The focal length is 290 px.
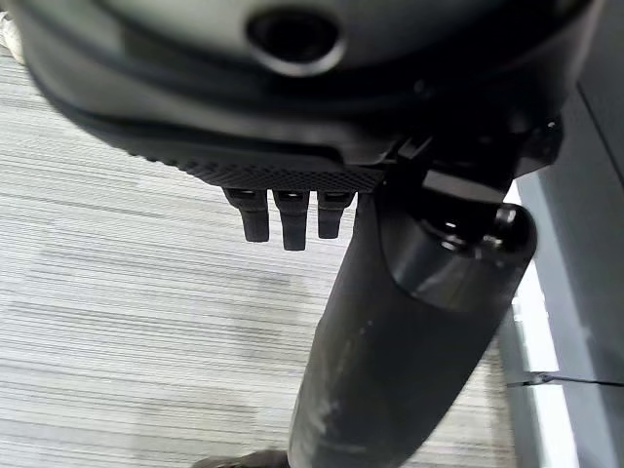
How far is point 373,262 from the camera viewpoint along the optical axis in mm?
58

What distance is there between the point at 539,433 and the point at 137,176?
2.890ft

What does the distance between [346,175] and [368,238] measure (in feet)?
0.056

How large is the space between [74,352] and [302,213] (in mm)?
558

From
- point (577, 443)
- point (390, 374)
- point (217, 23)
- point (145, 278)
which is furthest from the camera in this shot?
point (145, 278)

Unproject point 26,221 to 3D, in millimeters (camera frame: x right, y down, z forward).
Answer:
(-575, -49, 570)

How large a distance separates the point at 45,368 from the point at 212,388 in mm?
265

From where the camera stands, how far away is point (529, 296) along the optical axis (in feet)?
1.664

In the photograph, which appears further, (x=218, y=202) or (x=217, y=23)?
(x=218, y=202)

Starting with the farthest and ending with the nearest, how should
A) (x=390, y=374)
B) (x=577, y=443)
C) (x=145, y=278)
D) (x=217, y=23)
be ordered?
(x=145, y=278) → (x=577, y=443) → (x=390, y=374) → (x=217, y=23)

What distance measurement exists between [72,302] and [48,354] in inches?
3.49

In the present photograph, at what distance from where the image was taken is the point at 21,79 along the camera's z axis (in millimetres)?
714

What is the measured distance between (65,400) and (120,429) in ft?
0.322

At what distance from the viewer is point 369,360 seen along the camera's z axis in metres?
0.061

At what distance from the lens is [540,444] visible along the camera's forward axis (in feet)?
1.487

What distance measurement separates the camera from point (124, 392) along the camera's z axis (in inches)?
19.00

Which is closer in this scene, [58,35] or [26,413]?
[58,35]

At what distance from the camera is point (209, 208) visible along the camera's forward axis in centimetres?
64.5

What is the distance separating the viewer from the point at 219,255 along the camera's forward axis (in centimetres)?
60.4

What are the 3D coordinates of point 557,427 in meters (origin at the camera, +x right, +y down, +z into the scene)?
(0.338, 0.262, 0.429)

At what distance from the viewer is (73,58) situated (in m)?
0.045

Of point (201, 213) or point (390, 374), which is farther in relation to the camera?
point (201, 213)

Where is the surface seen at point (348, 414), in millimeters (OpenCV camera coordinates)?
(5, 38, 67)
